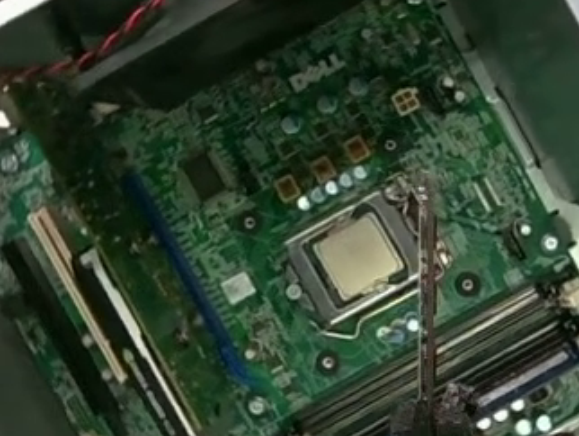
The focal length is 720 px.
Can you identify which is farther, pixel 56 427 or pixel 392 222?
pixel 56 427

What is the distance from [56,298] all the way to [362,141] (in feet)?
0.524

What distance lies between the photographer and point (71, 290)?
34.0cm

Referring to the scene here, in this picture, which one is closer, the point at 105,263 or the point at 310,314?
the point at 105,263

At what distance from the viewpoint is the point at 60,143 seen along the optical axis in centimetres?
28.8

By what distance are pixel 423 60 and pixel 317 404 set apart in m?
0.168

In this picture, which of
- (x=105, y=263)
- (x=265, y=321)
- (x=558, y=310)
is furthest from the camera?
(x=265, y=321)

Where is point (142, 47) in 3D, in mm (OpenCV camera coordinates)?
(-39, -46, 194)

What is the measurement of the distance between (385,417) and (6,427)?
163 mm

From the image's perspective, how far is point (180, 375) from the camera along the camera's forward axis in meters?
0.283

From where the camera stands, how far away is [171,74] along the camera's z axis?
240mm

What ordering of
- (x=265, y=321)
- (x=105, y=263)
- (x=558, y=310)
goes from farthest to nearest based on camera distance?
(x=265, y=321), (x=558, y=310), (x=105, y=263)

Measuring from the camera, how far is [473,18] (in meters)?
0.298

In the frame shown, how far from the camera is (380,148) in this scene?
1.084 feet

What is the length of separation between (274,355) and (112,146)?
123mm

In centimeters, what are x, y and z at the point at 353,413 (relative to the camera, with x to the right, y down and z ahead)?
(3.1, 9.1, 34.2)

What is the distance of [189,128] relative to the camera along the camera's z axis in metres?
0.340

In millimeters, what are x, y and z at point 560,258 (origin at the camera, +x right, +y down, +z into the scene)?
(128, 20, 326)

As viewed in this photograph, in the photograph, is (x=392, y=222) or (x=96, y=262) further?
(x=392, y=222)

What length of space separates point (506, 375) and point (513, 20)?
16.5 centimetres

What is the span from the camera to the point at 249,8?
0.218 metres

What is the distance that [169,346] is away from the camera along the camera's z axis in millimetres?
287

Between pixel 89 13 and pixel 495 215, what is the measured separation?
0.682 feet
